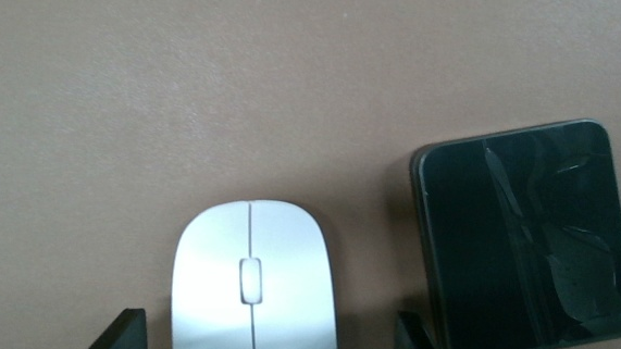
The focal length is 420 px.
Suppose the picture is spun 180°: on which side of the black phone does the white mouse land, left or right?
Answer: right
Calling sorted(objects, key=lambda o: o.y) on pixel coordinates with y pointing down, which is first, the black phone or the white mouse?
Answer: the black phone
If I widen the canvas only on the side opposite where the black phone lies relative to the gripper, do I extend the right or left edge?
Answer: left
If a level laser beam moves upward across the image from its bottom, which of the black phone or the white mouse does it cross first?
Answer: the white mouse
